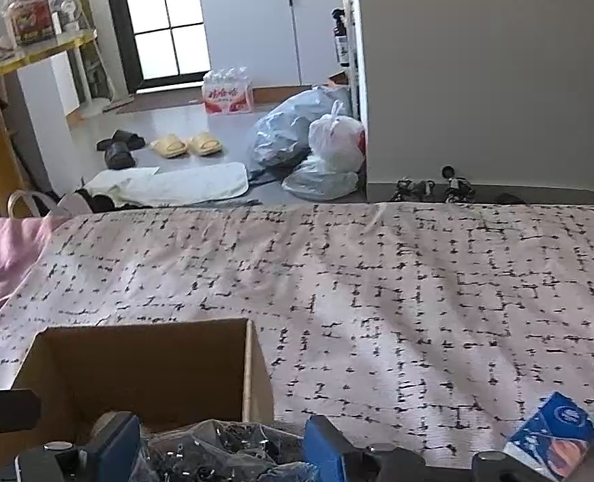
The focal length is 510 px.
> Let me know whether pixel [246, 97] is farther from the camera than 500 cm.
no
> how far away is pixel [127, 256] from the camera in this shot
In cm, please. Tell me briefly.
The estimated depth of pixel [127, 256] from the camera is 60.6 cm.
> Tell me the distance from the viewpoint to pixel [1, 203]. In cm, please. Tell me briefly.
Measured from the camera, pixel [1, 203] is 102.2 cm away.
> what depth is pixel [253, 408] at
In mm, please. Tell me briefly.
The distance between the lens and pixel [253, 408] is 264 mm.
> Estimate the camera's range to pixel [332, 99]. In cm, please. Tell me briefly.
The range from the camera to pixel [332, 99] is 176.2 cm.
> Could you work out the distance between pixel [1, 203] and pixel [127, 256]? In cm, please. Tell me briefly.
Measured in 3D, the distance from pixel [1, 203] to pixel [127, 256] is 63.0 cm.
